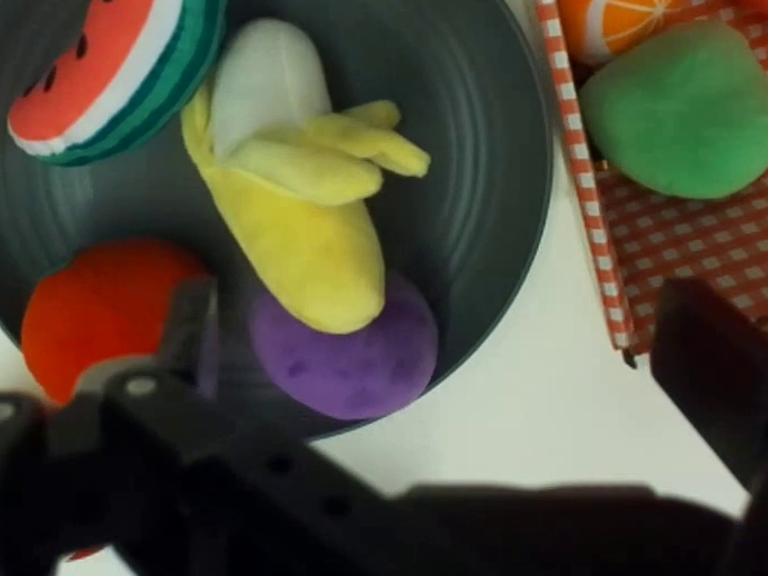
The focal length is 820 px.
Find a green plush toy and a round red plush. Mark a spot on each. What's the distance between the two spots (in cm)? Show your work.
Green plush toy: at (684, 116), depth ≈ 28.7 cm
Round red plush: at (96, 316), depth ≈ 31.7 cm
Offset in the image plane ≈ 22.6 cm
Depth offset = 31.7 - 28.7 = 3.0 cm
Straight-line distance = sqrt(offset in the image plane^2 + depth offset^2) = sqrt(22.6^2 + 3.0^2) = 22.8 cm
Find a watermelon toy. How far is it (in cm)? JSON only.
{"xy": [120, 82], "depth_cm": 29.1}
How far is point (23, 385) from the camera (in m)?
0.410
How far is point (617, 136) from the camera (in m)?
0.304
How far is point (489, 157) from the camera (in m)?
0.354
